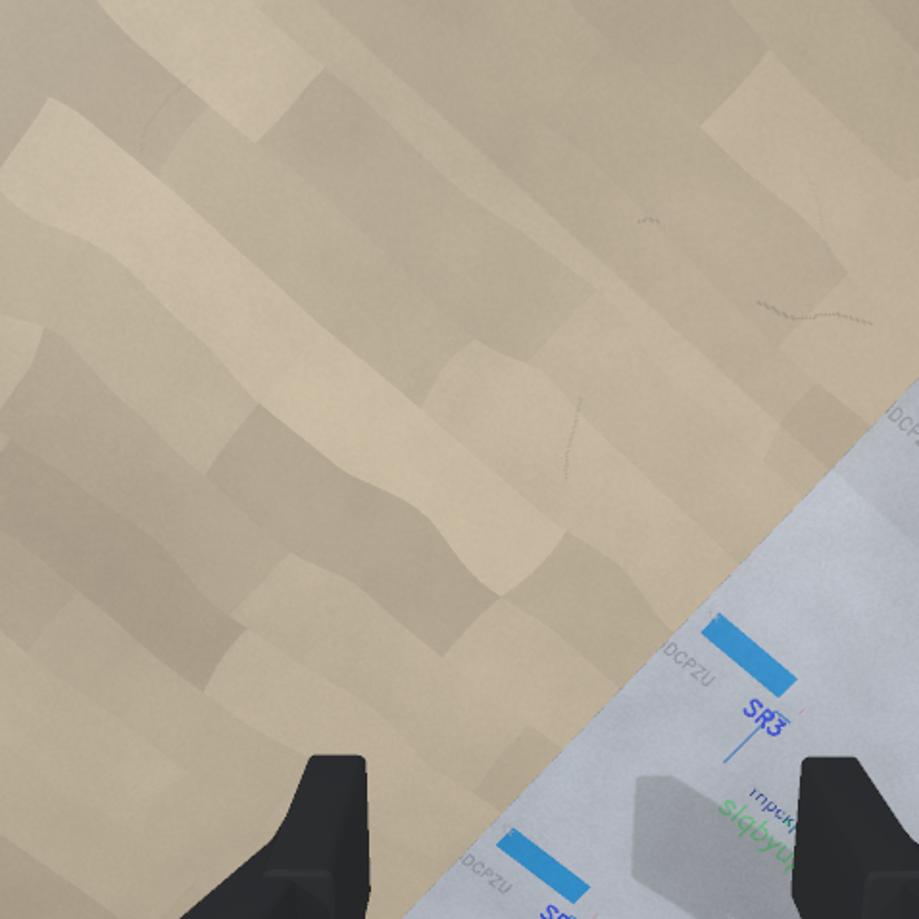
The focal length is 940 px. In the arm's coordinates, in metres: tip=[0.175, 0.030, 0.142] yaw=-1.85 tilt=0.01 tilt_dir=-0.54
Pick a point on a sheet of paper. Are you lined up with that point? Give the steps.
Sheet of paper: at (889, 650)
Going straight down, the gripper lands at: (562, 664)
Error right in the picture: about 0.064 m
Error up in the picture: about 0.004 m
Picture right, in the arm's axes = (cos(yaw), sin(yaw)) = (cos(-1.85), sin(-1.85)) = (-0.276, -0.961)
Picture up, in the arm's axes = (-sin(yaw), cos(yaw)) = (0.961, -0.276)
Move = error right * picture right + error up * picture up = 0.064 * (-0.276, -0.961) + 0.004 * (0.961, -0.276) = (-0.014, -0.063) m
Target = tip + move = (0.175, 0.030) + (-0.014, -0.063) = (0.161, -0.033) m
Distance to move = sqrt((-0.014)^2 + (-0.063)^2) = 0.065 m
Lined up (within 0.02 m)? 0.065 >= 0.02, so no
